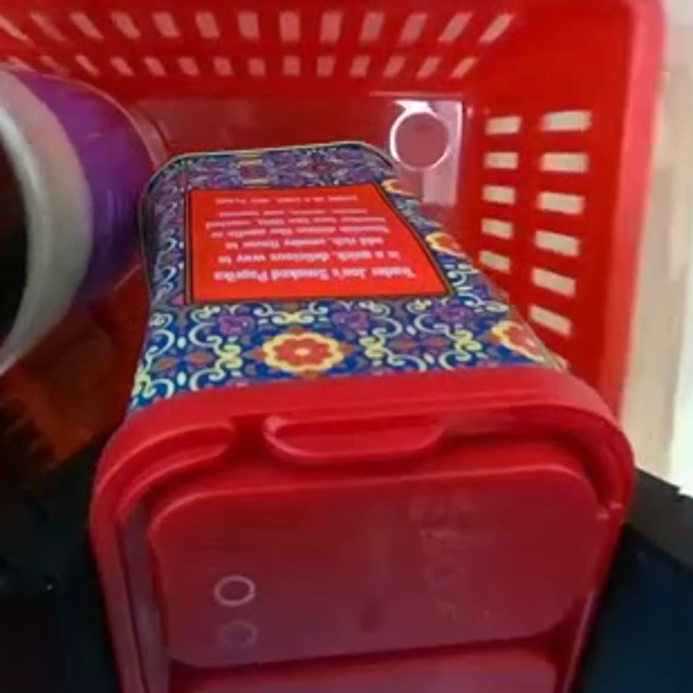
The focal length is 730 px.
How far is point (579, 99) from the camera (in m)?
0.12
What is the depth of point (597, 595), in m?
0.07
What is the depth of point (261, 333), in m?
0.07
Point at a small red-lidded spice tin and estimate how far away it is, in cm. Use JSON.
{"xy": [364, 487], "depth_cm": 5.9}
